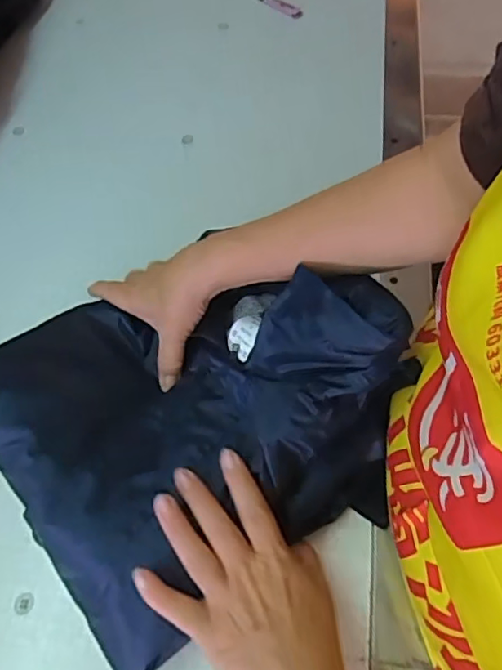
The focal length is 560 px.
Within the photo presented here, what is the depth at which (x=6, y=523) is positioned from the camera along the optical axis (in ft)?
1.559

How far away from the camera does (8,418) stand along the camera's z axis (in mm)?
424

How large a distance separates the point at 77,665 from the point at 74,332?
9.10 inches

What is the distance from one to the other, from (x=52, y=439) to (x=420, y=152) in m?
0.325

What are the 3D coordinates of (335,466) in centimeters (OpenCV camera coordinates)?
(6.4, 9.3, 42.9)

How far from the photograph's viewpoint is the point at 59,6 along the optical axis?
31.81 inches

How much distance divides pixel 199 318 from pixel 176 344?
0.029 metres

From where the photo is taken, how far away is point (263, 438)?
1.295 feet

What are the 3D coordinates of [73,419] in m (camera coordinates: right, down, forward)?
(-0.129, 0.057, 0.434)

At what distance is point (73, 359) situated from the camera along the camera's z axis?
18.15 inches

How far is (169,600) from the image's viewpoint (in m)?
0.374

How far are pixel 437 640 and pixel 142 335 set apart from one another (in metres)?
0.300

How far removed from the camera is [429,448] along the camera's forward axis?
0.931 feet

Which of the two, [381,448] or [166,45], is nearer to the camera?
[381,448]

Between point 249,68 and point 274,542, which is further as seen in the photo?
point 249,68

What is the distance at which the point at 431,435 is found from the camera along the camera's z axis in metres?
0.290

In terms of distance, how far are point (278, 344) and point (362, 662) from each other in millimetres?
220

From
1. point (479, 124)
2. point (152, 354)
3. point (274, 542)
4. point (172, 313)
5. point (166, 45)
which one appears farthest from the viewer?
point (166, 45)

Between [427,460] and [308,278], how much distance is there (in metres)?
0.159

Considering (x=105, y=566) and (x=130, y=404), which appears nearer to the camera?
(x=105, y=566)

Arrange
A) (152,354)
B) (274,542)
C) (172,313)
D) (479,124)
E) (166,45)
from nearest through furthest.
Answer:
1. (479,124)
2. (274,542)
3. (172,313)
4. (152,354)
5. (166,45)

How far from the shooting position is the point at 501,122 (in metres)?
0.262

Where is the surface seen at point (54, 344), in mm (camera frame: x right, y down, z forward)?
(-156, 3, 463)
